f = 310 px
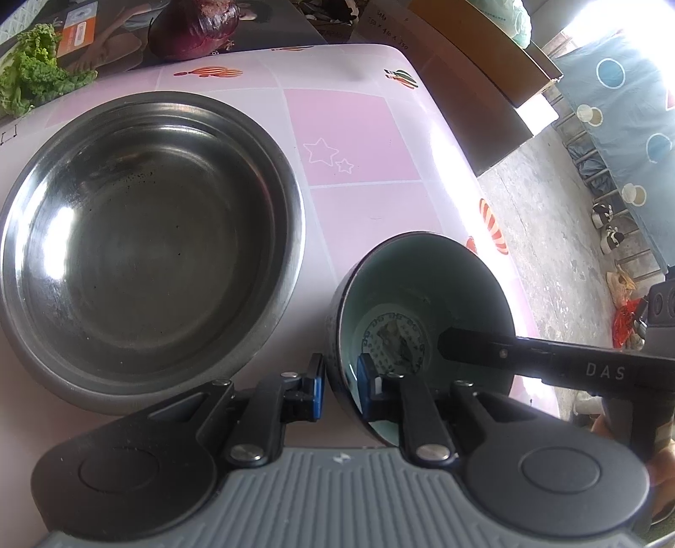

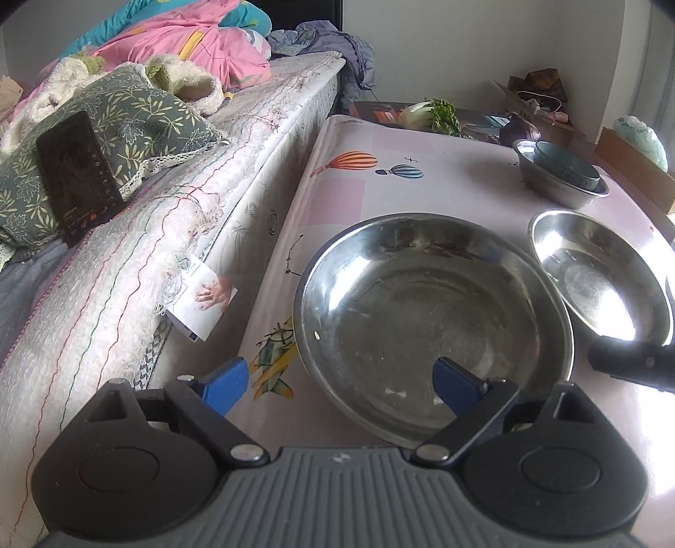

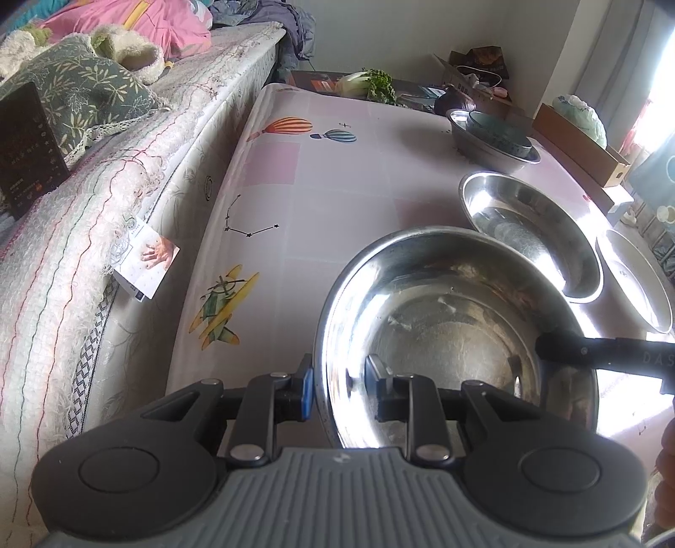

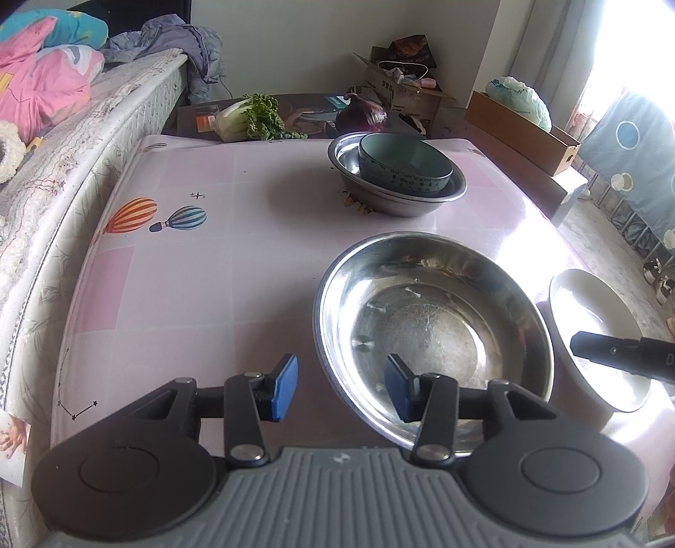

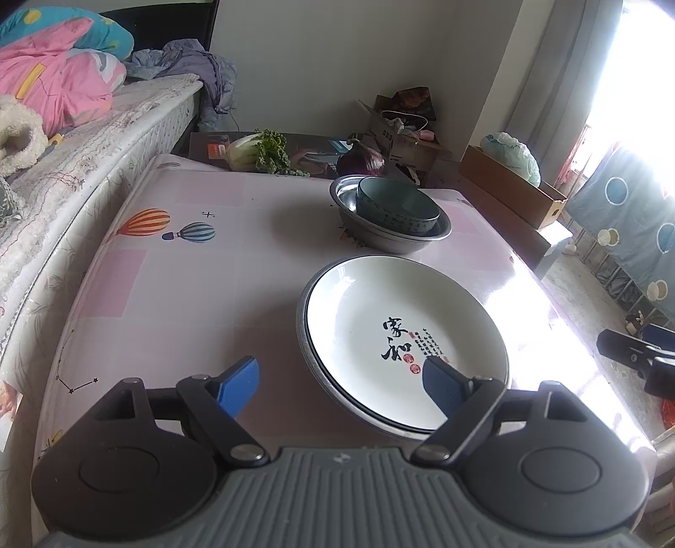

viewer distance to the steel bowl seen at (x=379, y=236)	36.9 cm.
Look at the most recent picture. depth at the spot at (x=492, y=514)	3.9 cm.
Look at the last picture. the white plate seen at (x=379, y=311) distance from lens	29.8 cm.
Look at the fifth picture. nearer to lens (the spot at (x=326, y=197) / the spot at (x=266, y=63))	The spot at (x=326, y=197).
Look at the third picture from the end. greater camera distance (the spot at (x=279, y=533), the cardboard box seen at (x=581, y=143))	The cardboard box seen at (x=581, y=143).
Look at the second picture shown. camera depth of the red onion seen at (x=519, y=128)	55.0 cm.
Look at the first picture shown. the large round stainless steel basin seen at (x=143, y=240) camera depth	15.5 cm.
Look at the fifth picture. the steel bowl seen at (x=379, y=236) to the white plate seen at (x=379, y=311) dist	11.0 cm.
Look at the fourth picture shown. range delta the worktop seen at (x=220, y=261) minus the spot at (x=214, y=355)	5.7 cm.
